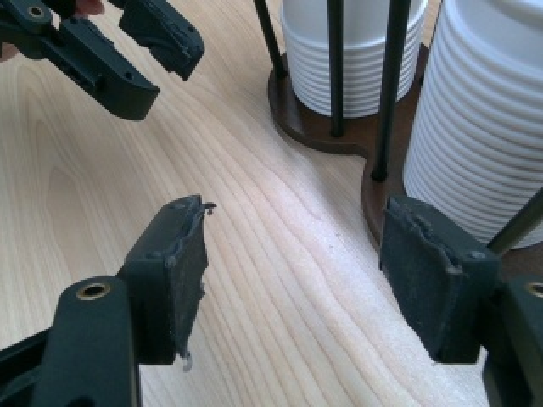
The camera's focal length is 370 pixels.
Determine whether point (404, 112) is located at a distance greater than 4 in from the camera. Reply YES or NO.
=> YES.
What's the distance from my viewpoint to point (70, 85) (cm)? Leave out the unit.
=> 30.8
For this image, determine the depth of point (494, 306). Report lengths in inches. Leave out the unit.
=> 2.7
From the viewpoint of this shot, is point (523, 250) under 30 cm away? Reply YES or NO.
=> YES.
